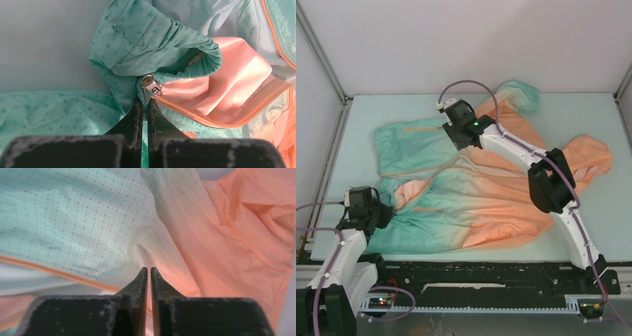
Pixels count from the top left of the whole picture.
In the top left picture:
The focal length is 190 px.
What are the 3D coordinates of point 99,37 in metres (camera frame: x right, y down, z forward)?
(-0.028, -0.026, 0.109)

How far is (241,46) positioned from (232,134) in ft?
0.431

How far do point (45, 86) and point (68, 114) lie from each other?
2.2cm

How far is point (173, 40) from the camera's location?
11.6 centimetres

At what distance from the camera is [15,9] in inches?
3.64

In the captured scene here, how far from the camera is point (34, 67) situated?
4.23 inches

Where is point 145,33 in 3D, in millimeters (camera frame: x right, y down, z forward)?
(-1, -28, 107)

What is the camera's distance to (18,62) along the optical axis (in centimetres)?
10.2

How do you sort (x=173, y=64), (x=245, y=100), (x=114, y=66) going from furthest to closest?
(x=245, y=100)
(x=173, y=64)
(x=114, y=66)

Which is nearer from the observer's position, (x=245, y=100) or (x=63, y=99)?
(x=63, y=99)

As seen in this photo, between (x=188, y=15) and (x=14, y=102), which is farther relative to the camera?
(x=188, y=15)

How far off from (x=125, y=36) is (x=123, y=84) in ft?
0.124

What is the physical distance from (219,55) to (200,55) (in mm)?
14

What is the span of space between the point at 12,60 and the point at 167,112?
0.369ft

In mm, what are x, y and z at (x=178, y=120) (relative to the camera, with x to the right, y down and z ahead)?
(27, 32, 169)

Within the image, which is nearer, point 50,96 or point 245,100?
point 50,96

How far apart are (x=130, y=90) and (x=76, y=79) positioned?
37 mm

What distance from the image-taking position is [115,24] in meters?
0.105

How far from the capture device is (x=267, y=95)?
0.239m

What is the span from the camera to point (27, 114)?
0.092m

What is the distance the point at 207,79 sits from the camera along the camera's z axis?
0.167m

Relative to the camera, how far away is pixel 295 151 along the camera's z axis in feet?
1.627

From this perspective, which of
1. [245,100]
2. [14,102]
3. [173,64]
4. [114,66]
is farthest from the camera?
[245,100]
